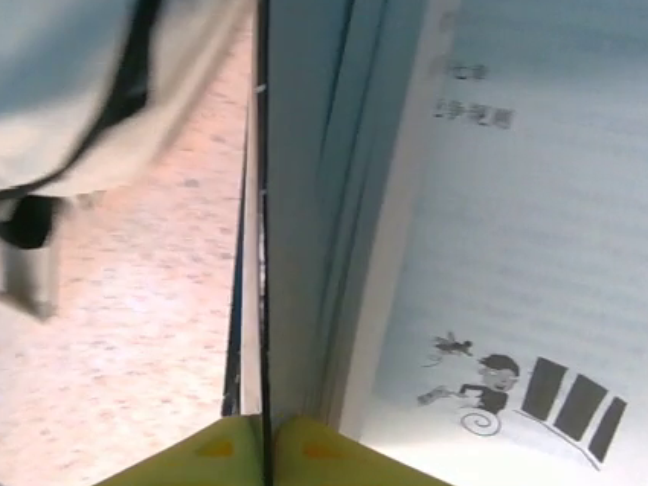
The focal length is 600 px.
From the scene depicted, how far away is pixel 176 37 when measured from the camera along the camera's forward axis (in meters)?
0.237

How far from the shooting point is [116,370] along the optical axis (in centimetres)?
33.0

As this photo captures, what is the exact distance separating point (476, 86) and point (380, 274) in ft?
0.247

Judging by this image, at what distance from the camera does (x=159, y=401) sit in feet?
1.033

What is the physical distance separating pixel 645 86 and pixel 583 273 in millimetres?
59

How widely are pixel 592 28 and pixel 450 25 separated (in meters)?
0.044

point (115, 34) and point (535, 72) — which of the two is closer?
point (535, 72)

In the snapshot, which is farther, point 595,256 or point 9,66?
point 9,66

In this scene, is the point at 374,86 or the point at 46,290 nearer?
the point at 374,86

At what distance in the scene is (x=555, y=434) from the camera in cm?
21.3

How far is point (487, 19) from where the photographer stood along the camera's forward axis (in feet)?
0.659

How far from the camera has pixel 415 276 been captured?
22.9cm

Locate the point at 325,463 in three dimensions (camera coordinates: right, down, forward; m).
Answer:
(0.000, 0.028, 0.077)

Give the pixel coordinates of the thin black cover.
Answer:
(264, 162)

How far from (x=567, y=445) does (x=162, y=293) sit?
0.192 m

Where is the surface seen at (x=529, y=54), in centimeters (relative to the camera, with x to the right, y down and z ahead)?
(6.5, -6.1, 19.7)

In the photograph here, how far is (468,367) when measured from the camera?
0.737 ft

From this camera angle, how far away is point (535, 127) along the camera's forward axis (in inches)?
7.85
